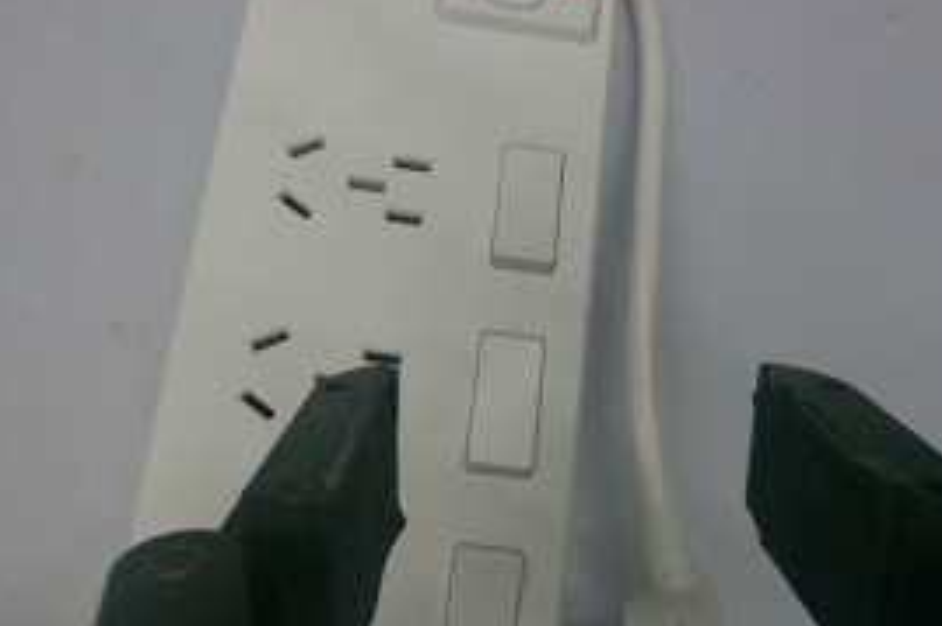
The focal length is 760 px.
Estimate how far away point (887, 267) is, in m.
0.203
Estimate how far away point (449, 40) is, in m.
0.177
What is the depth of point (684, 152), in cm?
20.4
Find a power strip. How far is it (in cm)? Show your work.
Pixel: (397, 243)
Edge pixels: (174, 351), (582, 390)
Span in the image = sqrt((582 - 174)^2 + (390 - 351)^2) = 410 px
Actual span: about 8.5 cm
Distance = focal length * actual span / span in the image = 760 * 8.5 / 410 = 15.8 cm
